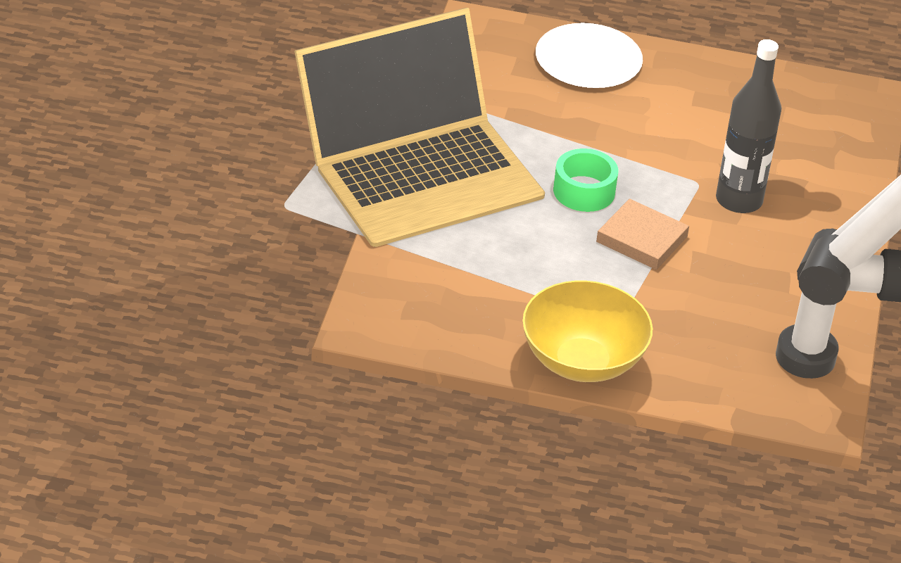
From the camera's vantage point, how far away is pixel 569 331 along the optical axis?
3.495 metres

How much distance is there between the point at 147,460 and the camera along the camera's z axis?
4136 mm

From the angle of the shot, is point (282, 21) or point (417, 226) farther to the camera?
point (282, 21)

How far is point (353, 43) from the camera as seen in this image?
3722 millimetres

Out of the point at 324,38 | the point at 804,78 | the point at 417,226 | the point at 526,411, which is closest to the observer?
the point at 417,226

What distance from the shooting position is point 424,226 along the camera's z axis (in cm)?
364.2

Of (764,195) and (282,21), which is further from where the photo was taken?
(282,21)

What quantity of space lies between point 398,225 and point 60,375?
930 mm

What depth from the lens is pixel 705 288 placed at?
3.596 metres

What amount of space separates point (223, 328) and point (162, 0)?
1.049 meters

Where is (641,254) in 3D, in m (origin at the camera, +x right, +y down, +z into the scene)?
(0.293, -0.042, 3.617)

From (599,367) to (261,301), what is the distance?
1165 mm

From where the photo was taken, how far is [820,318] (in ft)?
11.163

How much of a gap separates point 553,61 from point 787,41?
1.332m

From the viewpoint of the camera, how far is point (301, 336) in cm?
439.2

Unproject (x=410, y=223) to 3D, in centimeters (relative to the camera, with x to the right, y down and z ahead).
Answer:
(-6.3, -9.0, 364.6)

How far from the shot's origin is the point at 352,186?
370.0 cm
